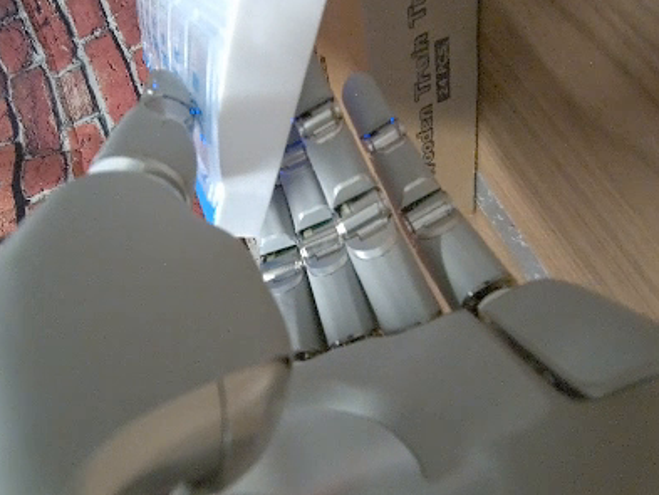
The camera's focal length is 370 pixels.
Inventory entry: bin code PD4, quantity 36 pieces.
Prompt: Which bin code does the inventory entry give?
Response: The bin code is PD4.

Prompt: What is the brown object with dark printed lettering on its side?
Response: It is a cardboard box.

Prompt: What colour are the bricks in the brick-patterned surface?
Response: The bricks are red.

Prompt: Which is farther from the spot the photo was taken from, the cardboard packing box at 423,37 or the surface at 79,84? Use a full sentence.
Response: Measured from the camera, the farther of the cardboard packing box at 423,37 and the surface at 79,84 is the surface at 79,84.

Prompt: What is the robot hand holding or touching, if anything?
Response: It is holding a white object with blue details against its thumb.

